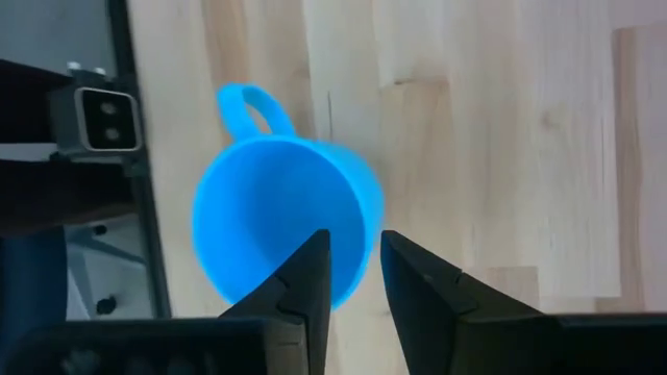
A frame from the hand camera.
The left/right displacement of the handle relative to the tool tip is 57 mm left.
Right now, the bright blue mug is 129 mm from the gripper tips.
